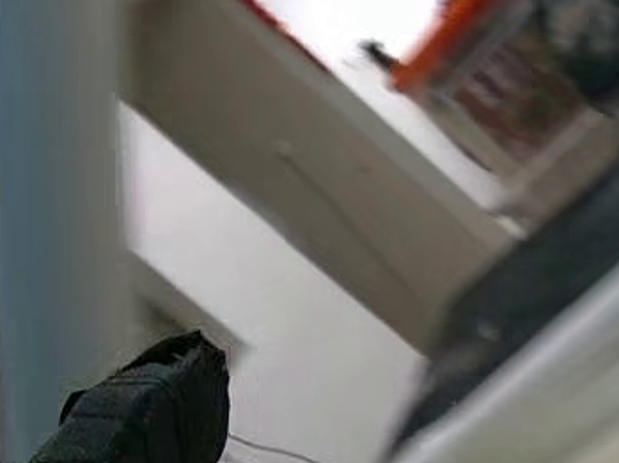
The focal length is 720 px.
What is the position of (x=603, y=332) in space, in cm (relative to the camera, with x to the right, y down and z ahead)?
(16.0, 5.5, 37.3)

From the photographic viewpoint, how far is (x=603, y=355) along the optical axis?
0.374 meters

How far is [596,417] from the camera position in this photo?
365 millimetres

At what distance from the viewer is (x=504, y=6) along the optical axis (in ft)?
3.669

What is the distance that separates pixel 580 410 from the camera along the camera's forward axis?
1.230ft

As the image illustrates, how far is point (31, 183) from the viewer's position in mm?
151

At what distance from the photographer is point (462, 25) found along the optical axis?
3.806 ft

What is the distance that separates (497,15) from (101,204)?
3.556 feet

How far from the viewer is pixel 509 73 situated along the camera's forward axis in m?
1.164

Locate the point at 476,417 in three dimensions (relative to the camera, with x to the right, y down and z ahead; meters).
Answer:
(0.102, 0.114, 0.425)

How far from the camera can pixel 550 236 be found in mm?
760

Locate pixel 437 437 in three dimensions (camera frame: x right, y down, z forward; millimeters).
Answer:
(83, 134, 454)

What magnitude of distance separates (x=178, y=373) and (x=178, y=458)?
11 millimetres

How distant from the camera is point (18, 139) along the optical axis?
150mm
